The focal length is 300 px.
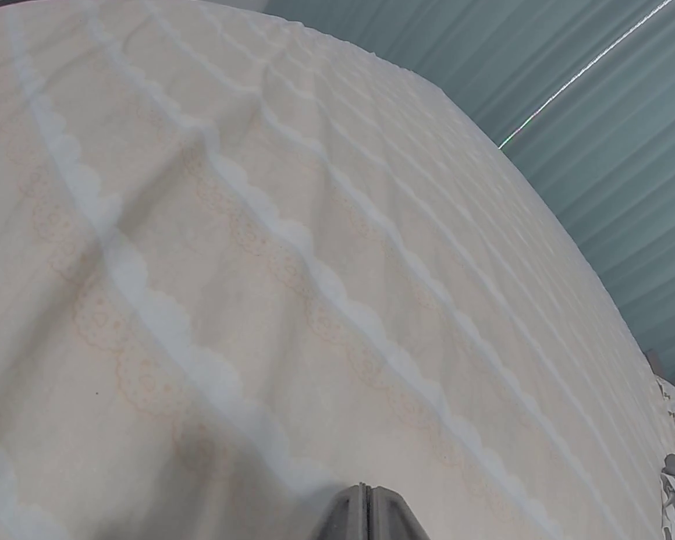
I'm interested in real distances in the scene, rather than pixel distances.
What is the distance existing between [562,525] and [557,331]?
23.1 centimetres

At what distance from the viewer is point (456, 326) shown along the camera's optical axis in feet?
0.62

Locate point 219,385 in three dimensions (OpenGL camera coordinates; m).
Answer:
(-0.042, -0.039, -0.097)

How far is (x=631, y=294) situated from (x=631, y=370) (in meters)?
0.88

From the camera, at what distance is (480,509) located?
11.2 cm

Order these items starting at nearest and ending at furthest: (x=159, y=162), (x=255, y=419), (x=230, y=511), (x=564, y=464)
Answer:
(x=230, y=511) → (x=255, y=419) → (x=159, y=162) → (x=564, y=464)

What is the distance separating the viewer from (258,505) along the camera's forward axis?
0.08 meters

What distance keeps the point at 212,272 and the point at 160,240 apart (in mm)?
26

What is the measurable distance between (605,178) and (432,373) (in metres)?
1.49

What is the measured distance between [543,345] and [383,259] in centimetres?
20.5

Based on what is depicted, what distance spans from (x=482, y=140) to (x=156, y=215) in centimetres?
94.0

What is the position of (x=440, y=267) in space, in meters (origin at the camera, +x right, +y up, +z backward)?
(0.077, 0.003, -0.222)

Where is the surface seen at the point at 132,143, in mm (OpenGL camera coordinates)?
(-107, 71, -143)

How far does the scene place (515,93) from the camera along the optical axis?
3.749 feet

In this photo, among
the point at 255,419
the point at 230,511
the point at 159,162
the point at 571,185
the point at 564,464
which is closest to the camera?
the point at 230,511

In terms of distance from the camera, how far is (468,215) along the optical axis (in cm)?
32.9

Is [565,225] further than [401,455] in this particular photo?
Yes

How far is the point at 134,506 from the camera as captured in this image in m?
0.06

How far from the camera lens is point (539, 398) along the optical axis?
198mm

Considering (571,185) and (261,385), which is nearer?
(261,385)

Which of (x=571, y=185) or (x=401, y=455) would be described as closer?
(x=401, y=455)

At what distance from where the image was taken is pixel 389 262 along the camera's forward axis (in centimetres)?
19.1

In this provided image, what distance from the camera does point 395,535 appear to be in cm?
5.7
